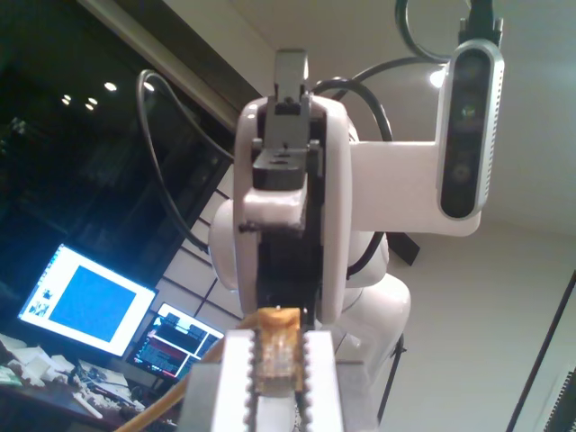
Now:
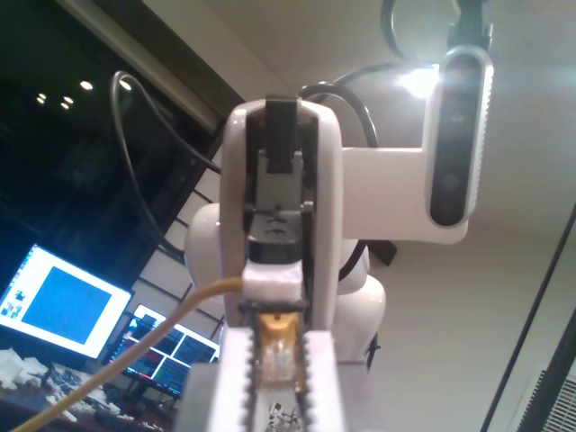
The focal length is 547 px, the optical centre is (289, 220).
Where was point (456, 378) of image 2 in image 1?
[481, 378]
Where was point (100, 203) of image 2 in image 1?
[124, 203]
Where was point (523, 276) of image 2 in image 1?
[550, 275]
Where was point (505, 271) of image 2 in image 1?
[531, 270]
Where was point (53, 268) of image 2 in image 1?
[79, 267]
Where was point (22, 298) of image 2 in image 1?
[49, 296]
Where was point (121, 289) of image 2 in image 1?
[145, 288]
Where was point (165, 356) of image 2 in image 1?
[188, 355]
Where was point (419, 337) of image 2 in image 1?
[443, 337]
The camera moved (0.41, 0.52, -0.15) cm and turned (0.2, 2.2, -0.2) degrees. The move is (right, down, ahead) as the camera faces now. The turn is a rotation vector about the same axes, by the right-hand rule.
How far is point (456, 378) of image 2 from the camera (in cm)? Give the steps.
In image 1: (481, 378)
Lens distortion: small
Without the rotation = (481, 378) rotated by (-0.2, -2.2, 0.2) degrees = (457, 379)
Disparity in x = 457 - 456 = 1 px, too small to triangulate
Estimated depth ≈ 278.1 cm
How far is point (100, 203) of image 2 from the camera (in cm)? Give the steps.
In image 1: (124, 203)
Lens distortion: small
Without the rotation = (124, 203) rotated by (-0.2, -2.2, 0.2) degrees = (101, 204)
Disparity in x = 101 - 100 = 1 px, too small to triangulate
Estimated depth ≈ 310.9 cm
